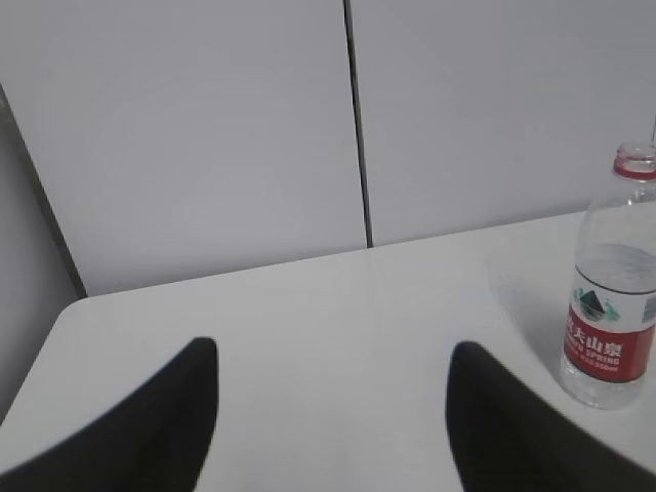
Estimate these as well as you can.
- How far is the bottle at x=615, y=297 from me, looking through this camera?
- It's 36.5 centimetres away.
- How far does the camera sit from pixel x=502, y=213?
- Roughly 68.6 centimetres from the viewpoint.
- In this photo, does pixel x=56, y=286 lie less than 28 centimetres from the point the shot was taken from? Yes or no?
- No.
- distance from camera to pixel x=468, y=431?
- 10.4 centimetres from the camera.
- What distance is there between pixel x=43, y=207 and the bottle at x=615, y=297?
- Roughly 62.9 centimetres.
